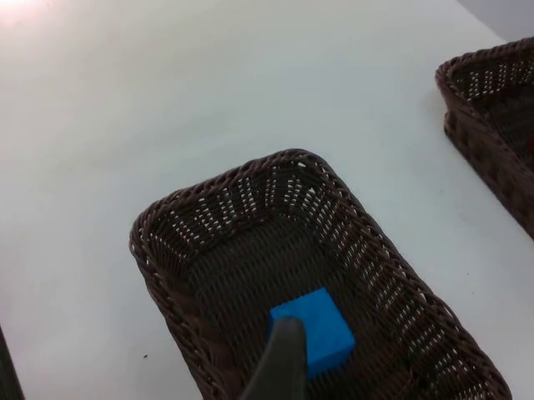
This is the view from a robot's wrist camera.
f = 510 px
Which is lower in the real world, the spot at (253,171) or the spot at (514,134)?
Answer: the spot at (514,134)
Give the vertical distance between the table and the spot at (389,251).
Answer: approx. 6 centimeters
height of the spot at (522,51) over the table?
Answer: approx. 7 centimeters
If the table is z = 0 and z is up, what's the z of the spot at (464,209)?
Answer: approx. 0 centimeters
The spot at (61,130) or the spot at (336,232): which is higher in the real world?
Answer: the spot at (336,232)
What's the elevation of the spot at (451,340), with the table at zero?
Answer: approx. 6 centimeters
